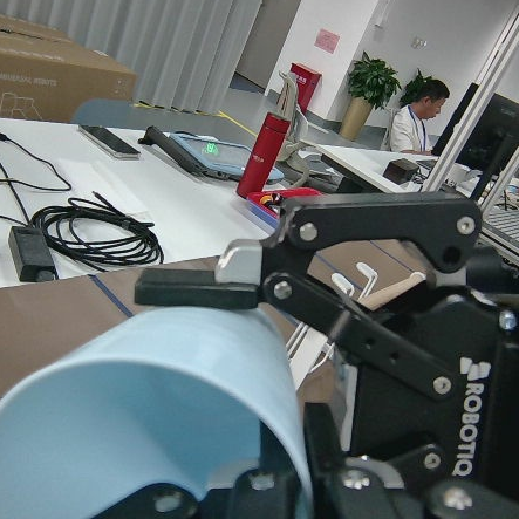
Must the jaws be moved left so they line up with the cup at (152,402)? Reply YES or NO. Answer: YES
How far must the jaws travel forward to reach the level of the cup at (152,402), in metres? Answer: 0.021 metres
